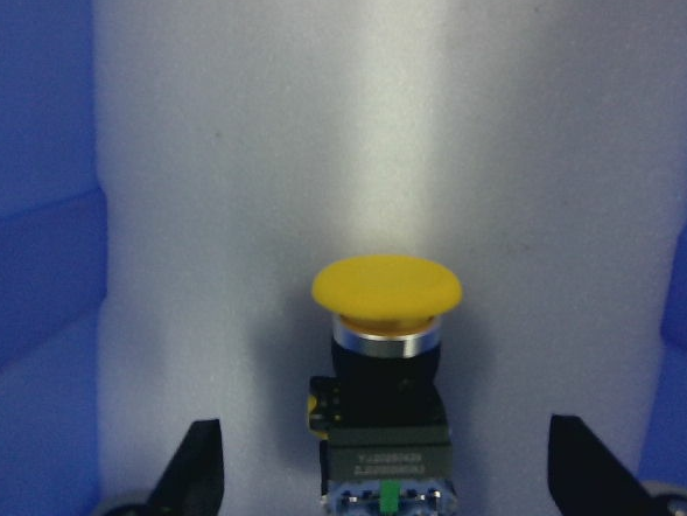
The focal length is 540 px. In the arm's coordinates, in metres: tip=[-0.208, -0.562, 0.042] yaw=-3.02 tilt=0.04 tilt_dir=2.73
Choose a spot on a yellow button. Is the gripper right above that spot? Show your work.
Yellow button: at (365, 287)
Where the gripper would land: (382, 431)
Offset right in the picture ≈ -0.004 m
Offset up in the picture ≈ 0.046 m
Picture right, in the arm's axes = (cos(yaw), sin(yaw)) = (cos(-3.02), sin(-3.02)) = (-0.993, -0.121)
Picture up, in the arm's axes = (-sin(yaw), cos(yaw)) = (0.121, -0.993)
Move = offset right × picture right + offset up × picture up = -0.004 × (-0.993, -0.121) + 0.046 × (0.121, -0.993) = (0.010, -0.045) m
Target = tip + move = (-0.208, -0.562) + (0.010, -0.045) = (-0.198, -0.607) m
Length of the move = √(0.010² + (-0.045)²) = 0.046 m
Lined up (within 0.02 m)? 0.046 ≥ 0.02, so no
